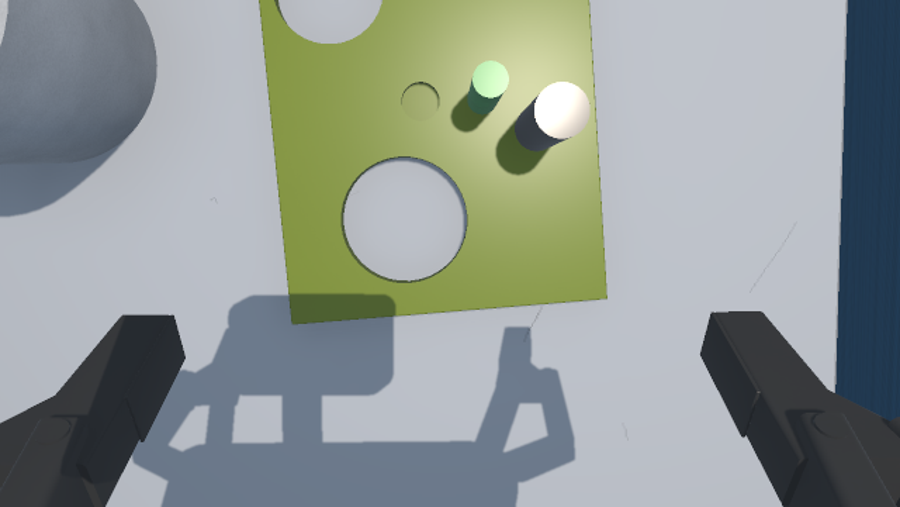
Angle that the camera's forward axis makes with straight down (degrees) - 5°
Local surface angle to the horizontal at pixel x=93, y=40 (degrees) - 88°
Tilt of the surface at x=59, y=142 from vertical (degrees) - 3°
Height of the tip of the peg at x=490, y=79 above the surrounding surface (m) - 0.05 m
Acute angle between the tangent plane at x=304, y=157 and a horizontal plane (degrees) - 0°
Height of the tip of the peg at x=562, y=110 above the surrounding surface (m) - 0.06 m
